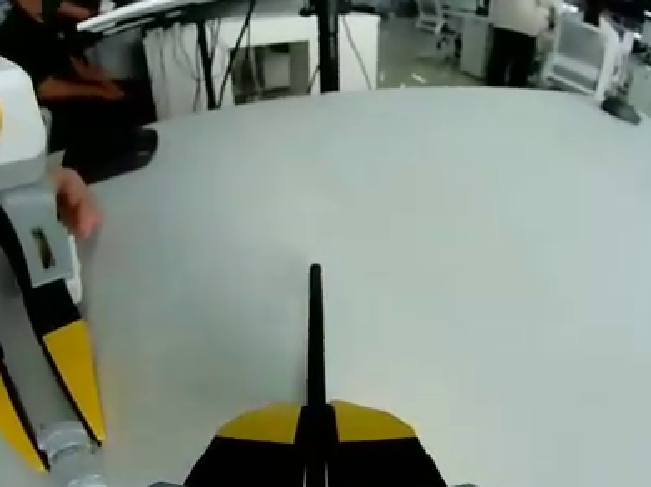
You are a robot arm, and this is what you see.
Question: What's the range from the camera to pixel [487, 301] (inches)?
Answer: 6.4 inches

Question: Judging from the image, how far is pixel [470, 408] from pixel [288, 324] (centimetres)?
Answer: 8.6 centimetres

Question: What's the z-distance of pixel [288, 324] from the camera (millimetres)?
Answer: 154 millimetres

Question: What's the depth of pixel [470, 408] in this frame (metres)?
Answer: 0.121 metres

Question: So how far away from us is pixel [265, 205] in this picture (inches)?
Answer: 8.8 inches

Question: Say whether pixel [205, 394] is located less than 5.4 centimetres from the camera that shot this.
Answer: No

